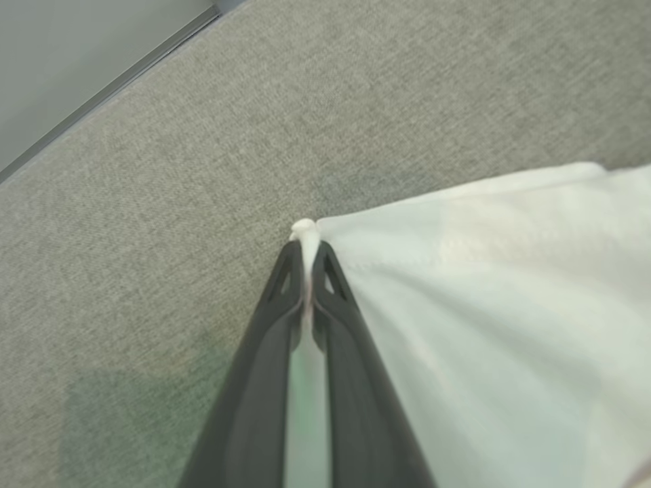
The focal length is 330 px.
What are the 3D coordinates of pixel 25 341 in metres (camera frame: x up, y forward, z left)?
(-0.031, 0.094, 0.093)

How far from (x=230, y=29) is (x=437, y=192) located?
3.45 inches

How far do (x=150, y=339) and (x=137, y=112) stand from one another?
2.96 inches

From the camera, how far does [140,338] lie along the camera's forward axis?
92 mm

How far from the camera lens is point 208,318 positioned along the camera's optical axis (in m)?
0.092

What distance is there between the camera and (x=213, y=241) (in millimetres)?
95

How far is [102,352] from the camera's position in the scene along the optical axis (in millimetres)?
92

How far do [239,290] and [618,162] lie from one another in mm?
110

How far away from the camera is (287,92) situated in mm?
103

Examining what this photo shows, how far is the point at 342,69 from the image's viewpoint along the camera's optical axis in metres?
0.103

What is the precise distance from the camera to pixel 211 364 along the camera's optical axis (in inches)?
3.56

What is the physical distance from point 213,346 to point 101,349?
0.114ft

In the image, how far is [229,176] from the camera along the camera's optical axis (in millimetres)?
99

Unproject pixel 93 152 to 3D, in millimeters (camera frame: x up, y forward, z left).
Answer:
(31, 105, 79)

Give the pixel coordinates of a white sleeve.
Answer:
[507, 305]
